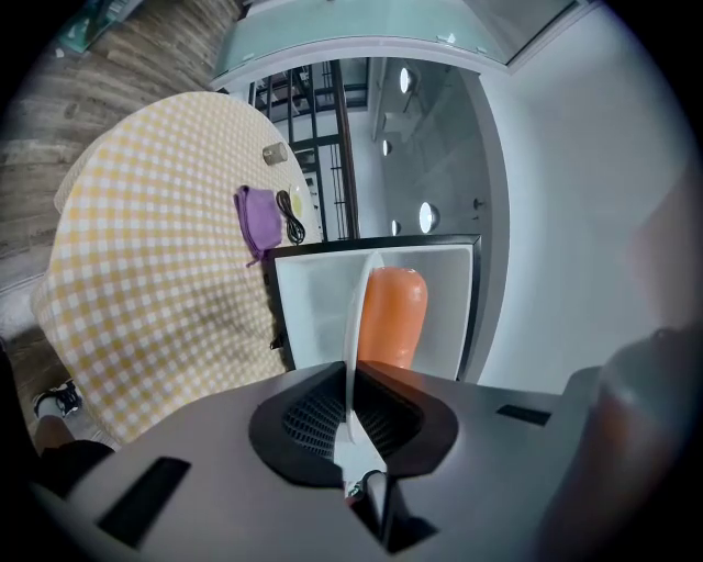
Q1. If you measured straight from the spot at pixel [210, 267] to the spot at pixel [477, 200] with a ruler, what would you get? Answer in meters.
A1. about 2.970 m

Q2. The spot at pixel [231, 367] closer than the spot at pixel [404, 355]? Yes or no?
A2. no

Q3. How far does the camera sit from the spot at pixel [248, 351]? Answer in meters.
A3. about 0.264 m

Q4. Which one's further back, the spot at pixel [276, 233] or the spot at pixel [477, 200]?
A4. the spot at pixel [477, 200]

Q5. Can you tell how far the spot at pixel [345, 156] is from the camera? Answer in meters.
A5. about 0.933 m

